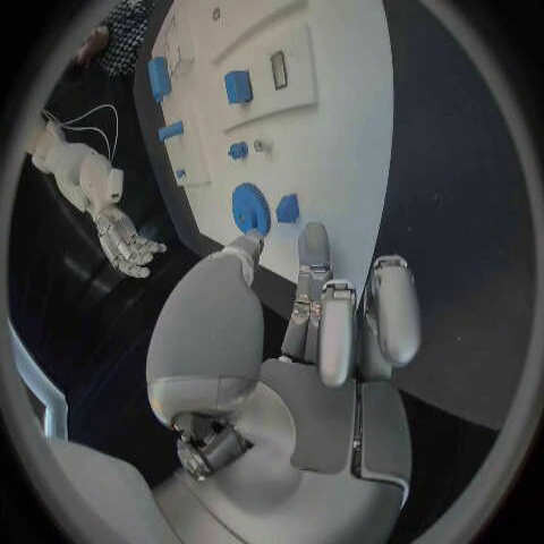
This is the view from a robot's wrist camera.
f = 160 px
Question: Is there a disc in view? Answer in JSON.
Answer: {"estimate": true}

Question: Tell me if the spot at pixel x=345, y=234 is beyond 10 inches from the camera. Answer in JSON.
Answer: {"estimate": false}

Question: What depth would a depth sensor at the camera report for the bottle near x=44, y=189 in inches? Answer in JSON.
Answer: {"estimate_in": null}

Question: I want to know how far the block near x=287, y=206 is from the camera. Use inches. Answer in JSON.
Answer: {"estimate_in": 5.2}

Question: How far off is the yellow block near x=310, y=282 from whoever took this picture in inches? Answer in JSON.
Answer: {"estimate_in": null}

